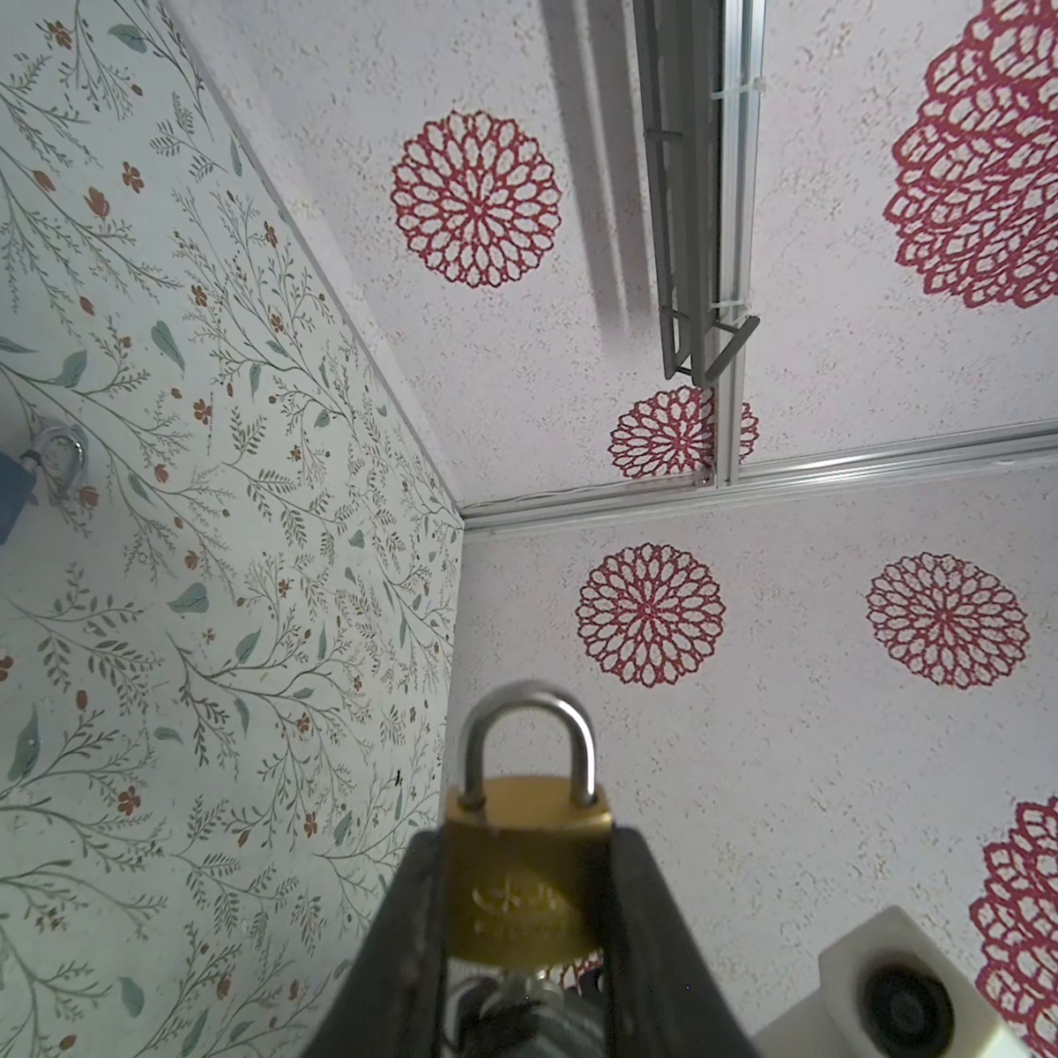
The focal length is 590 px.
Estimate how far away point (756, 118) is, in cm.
48.7
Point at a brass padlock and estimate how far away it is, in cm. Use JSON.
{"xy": [525, 828], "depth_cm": 8.2}
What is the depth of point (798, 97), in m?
0.49
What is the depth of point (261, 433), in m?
0.48
